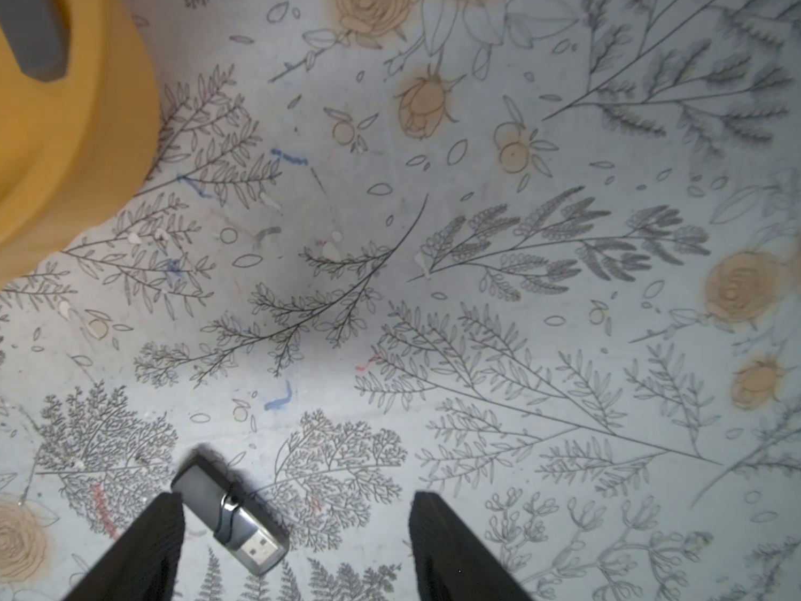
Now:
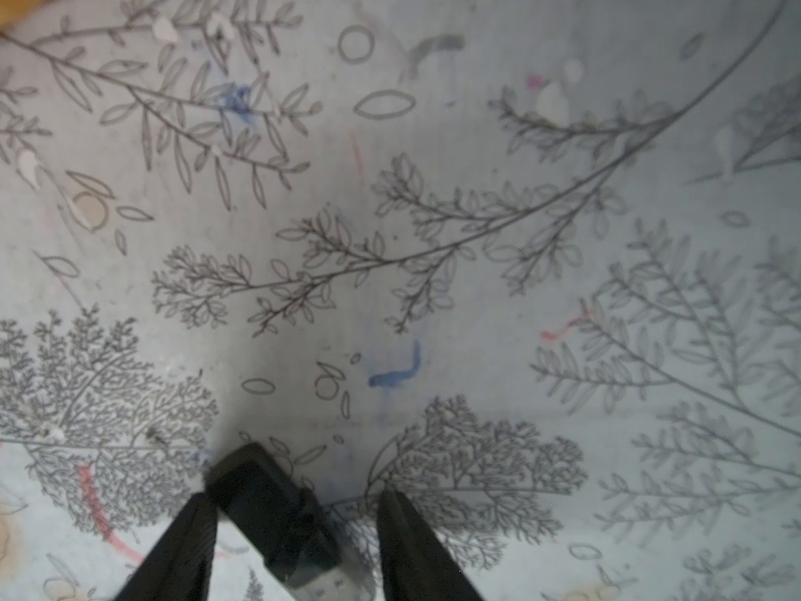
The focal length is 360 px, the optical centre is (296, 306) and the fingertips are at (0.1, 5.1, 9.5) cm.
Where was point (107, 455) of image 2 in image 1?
[111, 475]
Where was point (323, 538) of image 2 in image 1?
[247, 512]
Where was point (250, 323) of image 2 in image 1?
[191, 380]
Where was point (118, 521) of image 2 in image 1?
[119, 522]
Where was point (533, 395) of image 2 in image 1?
[360, 404]
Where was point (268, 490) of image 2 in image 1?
[209, 484]
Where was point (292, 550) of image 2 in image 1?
[227, 523]
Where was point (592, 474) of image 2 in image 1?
[409, 450]
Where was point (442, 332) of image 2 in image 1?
[300, 373]
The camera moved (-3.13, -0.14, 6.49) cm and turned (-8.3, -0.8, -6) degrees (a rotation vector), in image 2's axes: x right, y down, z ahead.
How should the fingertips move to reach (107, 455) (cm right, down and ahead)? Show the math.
Match in image 1: (111, 475)
Lens distortion: small, but non-square pixels can throw off triangulation
Estimated depth ≈ 9.5 cm
Right of the camera ≈ -5.0 cm
Down from the camera ≈ 3.7 cm
Offset = (right, down, depth) - fingertips = (-5.0, 3.7, 9.5) - (0.1, 5.1, 9.5) = (-5.1, -1.4, 0.0) cm
Between the fingers? no
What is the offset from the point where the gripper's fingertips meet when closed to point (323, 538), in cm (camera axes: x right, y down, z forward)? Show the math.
Match in image 1: (247, 512)
Lens distortion: small
Without the rotation = (247, 512) rotated by (8.3, 0.8, 6) degrees = (238, 442)
Shift in y = 442 - 538 = -96 px
Pixels from centre = 442 - 306 = 136 px
Depth = (focal length * move down - pixels from centre * move ahead) / shift = (360 * (-0.14) - 136 * 6.49) / (-96) = (-50.4 - 882.64) / (-96) = -933.04 / (-96) = 9.7 cm
Right of the camera ≈ 0.7 cm
Down from the camera ≈ 5.8 cm
Offset = (right, down, depth) - fingertips = (0.7, 5.8, 9.7) - (0.1, 5.1, 9.5) = (0.6, 0.7, 0.2) cm
Between the fingers? yes
